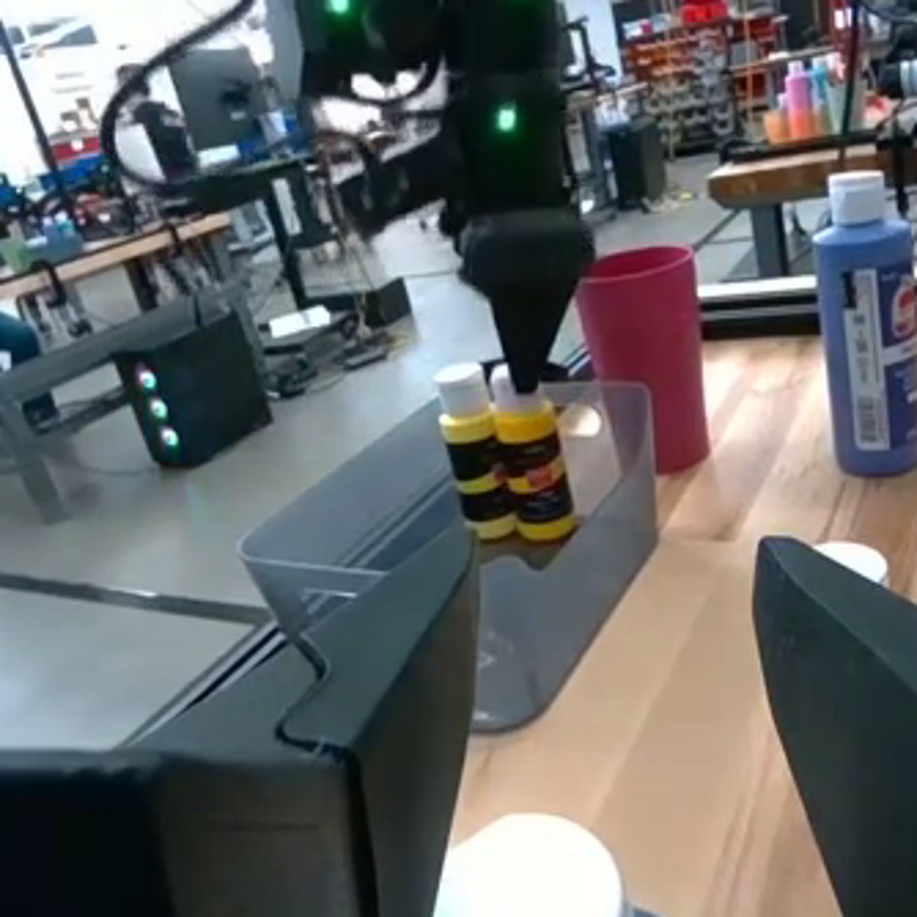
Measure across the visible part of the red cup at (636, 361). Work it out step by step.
Actual span ≈ 6.5 cm
Endpoints: (595, 366), (702, 355)
Span in the image = √((702 − 595)² + (366 − 355)²) = 108 px
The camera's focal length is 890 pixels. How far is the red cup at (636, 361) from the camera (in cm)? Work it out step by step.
Depth = focal length × actual span ÷ span in the image = 890 × 6.5 ÷ 108 = 53.6 cm
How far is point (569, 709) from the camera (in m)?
0.372
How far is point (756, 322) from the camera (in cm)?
78.8
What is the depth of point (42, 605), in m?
2.576
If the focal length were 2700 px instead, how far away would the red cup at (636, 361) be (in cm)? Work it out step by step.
Depth = focal length × actual span ÷ span in the image = 2700 × 6.5 ÷ 108 = 162.5 cm
